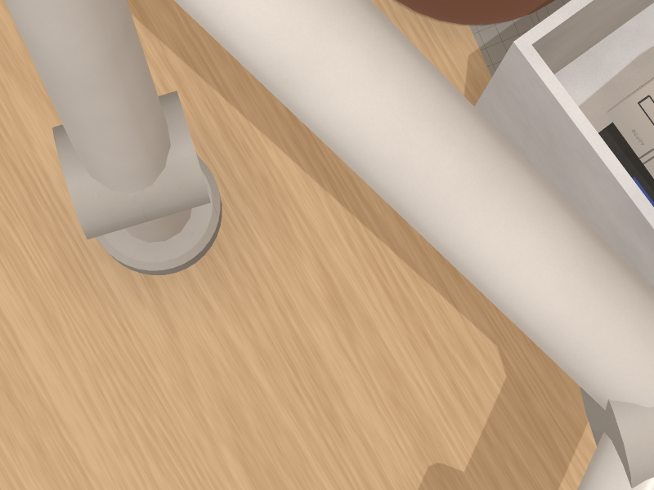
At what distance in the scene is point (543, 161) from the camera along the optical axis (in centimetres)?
84.1

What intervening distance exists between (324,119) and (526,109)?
0.991ft

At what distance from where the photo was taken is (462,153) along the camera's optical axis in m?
0.529

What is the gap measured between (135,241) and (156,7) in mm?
139

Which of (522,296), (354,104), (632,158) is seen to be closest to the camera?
(354,104)

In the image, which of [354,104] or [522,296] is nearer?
[354,104]

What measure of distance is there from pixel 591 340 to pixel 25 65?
1.601 ft

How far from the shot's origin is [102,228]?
77.6 cm

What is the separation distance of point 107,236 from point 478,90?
0.221 metres

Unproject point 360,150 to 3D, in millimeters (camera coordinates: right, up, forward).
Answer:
(10, 28, 524)

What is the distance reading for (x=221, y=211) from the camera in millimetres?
955

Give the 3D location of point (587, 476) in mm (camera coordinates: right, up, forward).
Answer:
(91, -81, 609)

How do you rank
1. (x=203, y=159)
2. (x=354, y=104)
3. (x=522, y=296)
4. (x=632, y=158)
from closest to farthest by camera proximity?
(x=354, y=104), (x=522, y=296), (x=632, y=158), (x=203, y=159)

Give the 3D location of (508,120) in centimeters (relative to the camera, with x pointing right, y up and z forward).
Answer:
(8.8, 6.1, 84.9)

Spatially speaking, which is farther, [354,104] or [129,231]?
[129,231]

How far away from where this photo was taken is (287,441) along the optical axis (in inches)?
37.27

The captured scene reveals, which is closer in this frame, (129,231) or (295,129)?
(129,231)

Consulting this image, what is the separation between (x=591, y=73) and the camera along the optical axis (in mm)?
970

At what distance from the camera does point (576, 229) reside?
55.8 centimetres

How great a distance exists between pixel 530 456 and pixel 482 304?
87 mm

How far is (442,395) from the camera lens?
3.122ft

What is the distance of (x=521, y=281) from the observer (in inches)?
21.76

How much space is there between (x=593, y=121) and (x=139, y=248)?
0.260m
